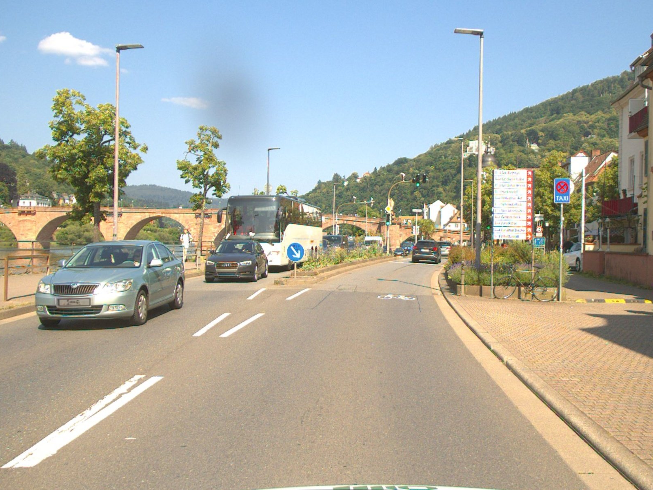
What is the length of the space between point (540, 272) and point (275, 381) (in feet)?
41.4

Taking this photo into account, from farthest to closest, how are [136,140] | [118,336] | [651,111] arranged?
[136,140]
[651,111]
[118,336]

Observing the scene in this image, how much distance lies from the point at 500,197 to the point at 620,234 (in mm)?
19047

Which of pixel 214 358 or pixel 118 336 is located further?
pixel 118 336

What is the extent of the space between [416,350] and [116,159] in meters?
17.8

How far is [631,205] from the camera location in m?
39.4

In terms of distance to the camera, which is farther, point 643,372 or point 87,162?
point 87,162

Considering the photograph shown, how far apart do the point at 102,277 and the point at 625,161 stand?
39.8m

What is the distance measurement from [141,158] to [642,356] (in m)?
19.6

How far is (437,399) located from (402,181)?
140 feet

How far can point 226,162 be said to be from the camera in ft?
119

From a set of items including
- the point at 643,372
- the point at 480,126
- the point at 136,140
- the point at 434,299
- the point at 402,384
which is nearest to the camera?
the point at 402,384

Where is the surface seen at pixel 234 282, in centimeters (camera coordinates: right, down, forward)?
(-310, 119, 2225)

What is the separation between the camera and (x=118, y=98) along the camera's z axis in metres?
20.5

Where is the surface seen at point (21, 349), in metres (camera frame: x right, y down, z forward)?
(-4.25, 1.39, 9.37)

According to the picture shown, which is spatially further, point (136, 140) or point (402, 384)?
point (136, 140)

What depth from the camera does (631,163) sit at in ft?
137

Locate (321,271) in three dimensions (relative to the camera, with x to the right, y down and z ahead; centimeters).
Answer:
(-17, 95, 2441)

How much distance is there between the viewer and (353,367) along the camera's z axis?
7.97m

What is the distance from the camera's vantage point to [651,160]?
2244cm

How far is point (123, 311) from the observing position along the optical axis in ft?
37.0

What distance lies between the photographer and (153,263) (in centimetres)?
1246

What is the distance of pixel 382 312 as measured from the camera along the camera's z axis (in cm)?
1368
